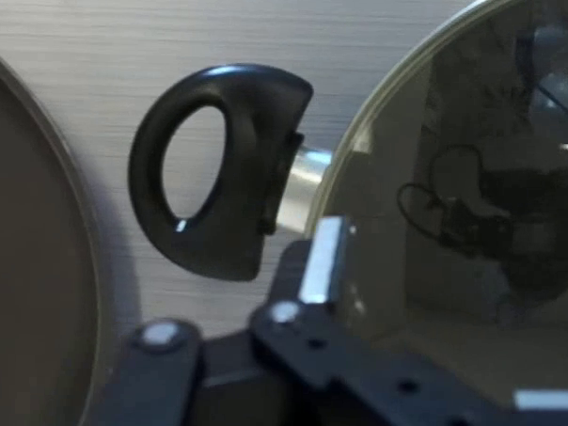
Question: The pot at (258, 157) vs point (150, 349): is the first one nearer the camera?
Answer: No

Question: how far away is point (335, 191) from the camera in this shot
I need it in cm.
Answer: 25.4

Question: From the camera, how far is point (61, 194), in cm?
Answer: 37.6

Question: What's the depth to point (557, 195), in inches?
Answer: 9.1

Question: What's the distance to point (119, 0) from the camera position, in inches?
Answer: 14.5

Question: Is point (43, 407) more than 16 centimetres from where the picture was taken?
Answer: Yes

